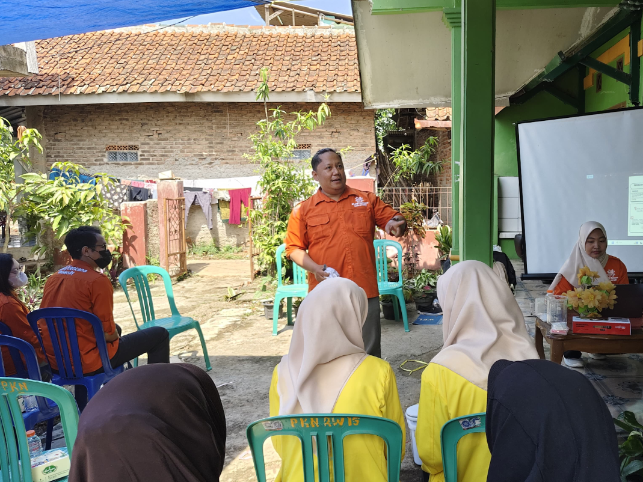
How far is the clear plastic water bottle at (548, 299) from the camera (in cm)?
351.6
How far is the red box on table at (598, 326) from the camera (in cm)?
324.8
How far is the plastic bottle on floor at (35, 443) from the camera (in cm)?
265.0
